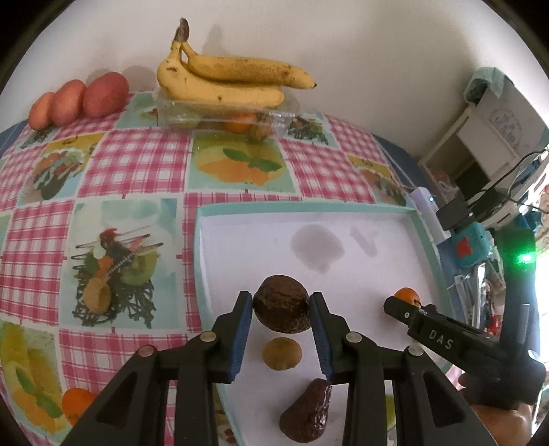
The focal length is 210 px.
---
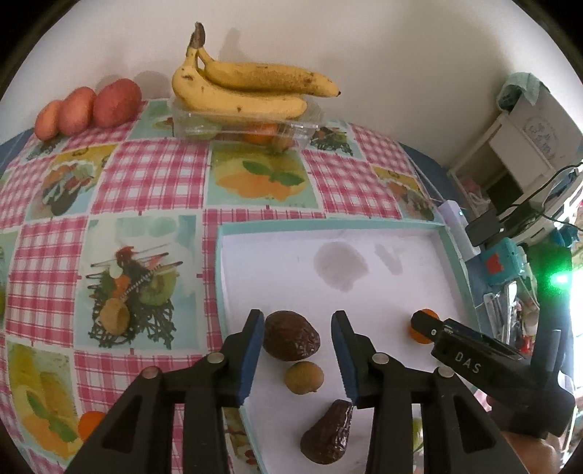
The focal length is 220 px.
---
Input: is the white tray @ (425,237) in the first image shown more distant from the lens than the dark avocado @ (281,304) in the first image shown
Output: yes
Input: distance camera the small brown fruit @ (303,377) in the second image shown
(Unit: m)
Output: 0.130 metres
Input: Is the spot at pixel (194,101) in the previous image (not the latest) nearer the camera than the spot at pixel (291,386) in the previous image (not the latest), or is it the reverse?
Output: the spot at pixel (291,386) in the previous image (not the latest)
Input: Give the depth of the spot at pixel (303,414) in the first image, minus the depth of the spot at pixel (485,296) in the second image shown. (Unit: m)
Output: -0.185 metres
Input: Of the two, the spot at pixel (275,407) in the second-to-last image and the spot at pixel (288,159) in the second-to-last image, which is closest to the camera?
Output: the spot at pixel (275,407) in the second-to-last image
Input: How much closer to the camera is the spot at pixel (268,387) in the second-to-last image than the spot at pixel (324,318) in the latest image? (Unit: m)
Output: 0.048 metres
